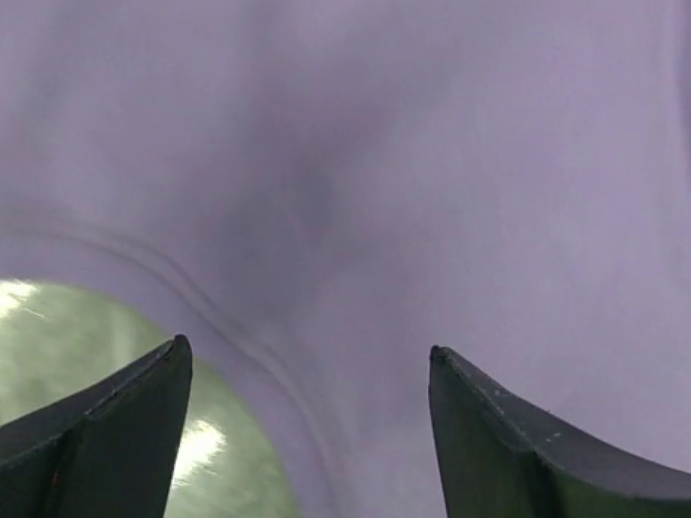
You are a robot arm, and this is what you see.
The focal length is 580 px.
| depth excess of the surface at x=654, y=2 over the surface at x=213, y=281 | 1.4 inches. |
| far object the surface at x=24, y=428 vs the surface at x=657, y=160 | The surface at x=657, y=160. |
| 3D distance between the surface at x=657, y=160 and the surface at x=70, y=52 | 10.2 inches. |
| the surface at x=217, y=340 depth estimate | 9.2 inches. |
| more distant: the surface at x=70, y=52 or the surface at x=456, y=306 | The surface at x=456, y=306. |
